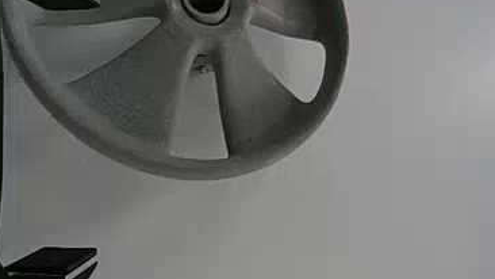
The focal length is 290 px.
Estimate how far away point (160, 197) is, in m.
0.307
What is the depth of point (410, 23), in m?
0.422
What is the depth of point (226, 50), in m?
0.237
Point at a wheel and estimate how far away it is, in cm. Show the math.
Position in the image: (114, 104)
Edges: (22, 71), (344, 71)
Span in pixels = 344 − 22 = 322 px
Real span ≈ 25.4 cm
Depth = focal length × real span ÷ span in pixels = 290 × 25.4 ÷ 322 = 22.9 cm
